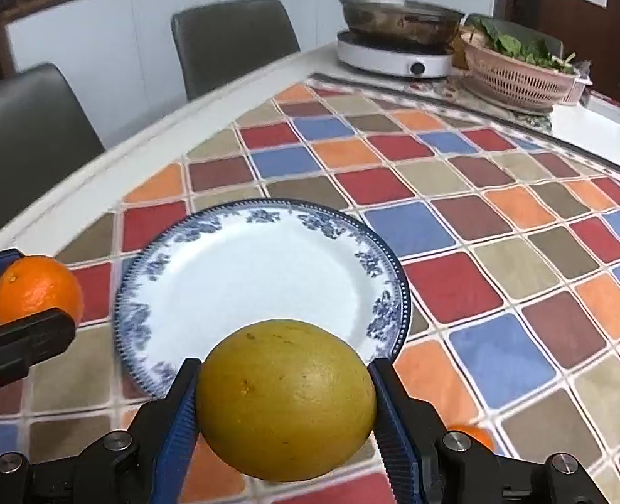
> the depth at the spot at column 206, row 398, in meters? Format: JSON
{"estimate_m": 0.093}
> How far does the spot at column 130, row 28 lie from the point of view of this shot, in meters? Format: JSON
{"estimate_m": 0.876}
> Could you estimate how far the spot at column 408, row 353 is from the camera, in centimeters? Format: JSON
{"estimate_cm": 25.3}
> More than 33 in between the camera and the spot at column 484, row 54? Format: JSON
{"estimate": false}
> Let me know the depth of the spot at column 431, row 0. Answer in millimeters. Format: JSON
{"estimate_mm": 1480}
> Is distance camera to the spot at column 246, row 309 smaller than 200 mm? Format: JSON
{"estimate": false}
